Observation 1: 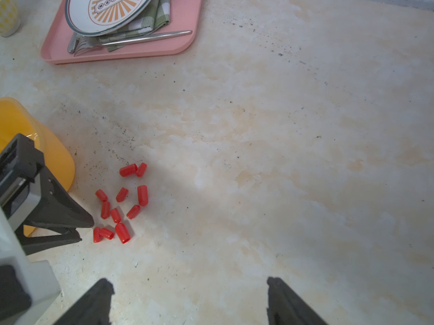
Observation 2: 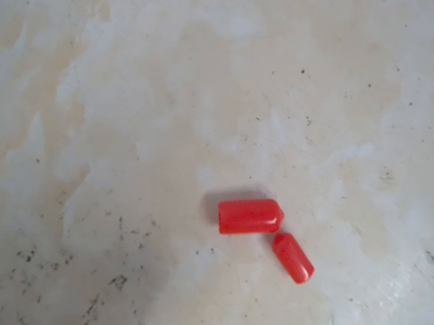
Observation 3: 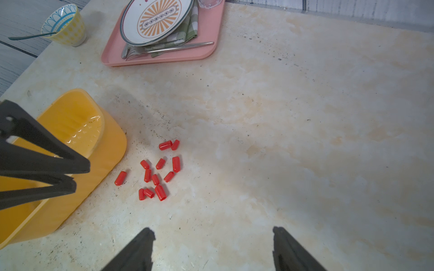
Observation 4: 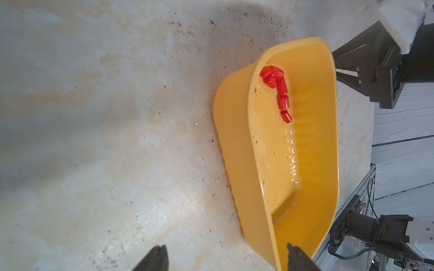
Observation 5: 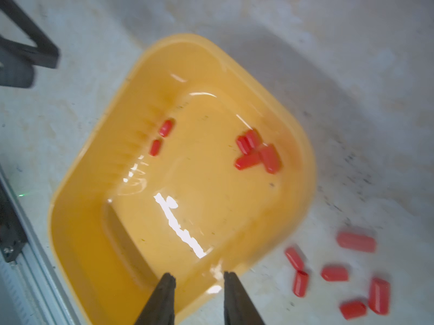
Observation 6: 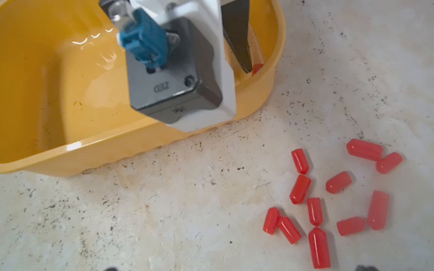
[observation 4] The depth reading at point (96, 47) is 127 mm.
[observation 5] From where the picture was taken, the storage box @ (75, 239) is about 187 mm away.
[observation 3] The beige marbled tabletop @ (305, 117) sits 234 mm from the camera.
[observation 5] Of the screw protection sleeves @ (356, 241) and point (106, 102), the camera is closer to the screw protection sleeves @ (356, 241).
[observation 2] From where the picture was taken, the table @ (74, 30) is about 129 mm away.
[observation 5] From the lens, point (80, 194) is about 193 mm away.
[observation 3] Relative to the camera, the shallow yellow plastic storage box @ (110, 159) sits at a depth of 251 mm.
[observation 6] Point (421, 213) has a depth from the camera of 198 mm.
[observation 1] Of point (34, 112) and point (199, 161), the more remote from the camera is point (34, 112).
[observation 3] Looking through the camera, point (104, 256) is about 236 mm away.
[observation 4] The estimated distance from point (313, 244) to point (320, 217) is 40 mm.
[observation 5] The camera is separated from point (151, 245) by 212 mm.
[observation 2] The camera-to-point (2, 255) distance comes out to 124 mm.
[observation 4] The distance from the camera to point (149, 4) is 146 mm.
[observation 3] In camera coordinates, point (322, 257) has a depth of 177 mm.
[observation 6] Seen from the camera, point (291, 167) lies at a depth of 228 mm.
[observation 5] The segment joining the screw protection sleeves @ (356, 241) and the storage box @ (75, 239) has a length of 272 mm.
